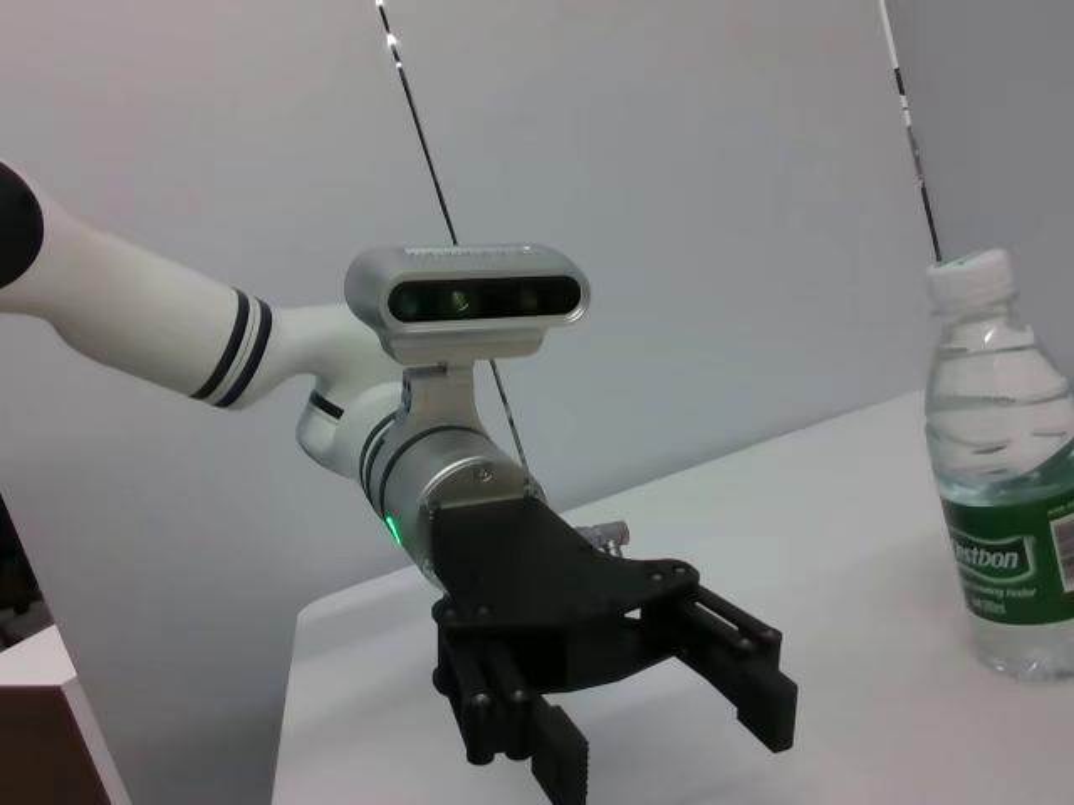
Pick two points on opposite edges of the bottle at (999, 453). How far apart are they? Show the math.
Real span ≈ 18.0 cm
Opposite edges: (999, 250), (999, 671)
Span in pixels = 671 − 250 = 421 px
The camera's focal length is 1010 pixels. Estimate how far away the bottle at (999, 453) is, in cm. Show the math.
Distance from the camera = focal length × real span ÷ span in pixels = 1010 × 18.0 ÷ 421 = 43.2 cm
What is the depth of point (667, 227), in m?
0.870
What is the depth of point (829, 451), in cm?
82.5
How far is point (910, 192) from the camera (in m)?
0.896
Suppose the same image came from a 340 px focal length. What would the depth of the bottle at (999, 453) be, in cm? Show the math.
Distance from the camera = focal length × real span ÷ span in pixels = 340 × 18.0 ÷ 421 = 14.5 cm
